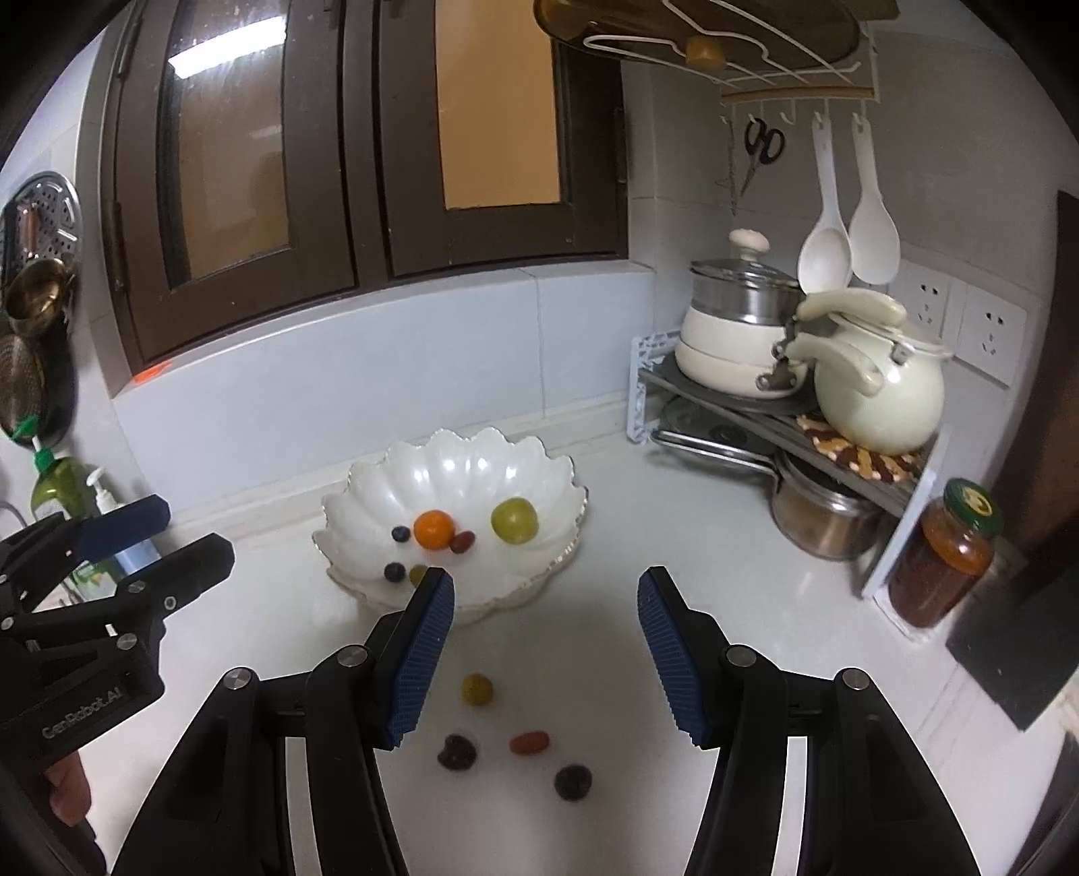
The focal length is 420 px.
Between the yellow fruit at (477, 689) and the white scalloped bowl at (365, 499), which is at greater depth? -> The white scalloped bowl.
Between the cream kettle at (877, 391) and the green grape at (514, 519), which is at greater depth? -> The green grape.
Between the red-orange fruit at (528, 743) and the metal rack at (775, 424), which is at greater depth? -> The metal rack.
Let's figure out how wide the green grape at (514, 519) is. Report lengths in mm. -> 48 mm.
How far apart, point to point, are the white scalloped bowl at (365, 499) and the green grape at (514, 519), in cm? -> 18.8 cm.
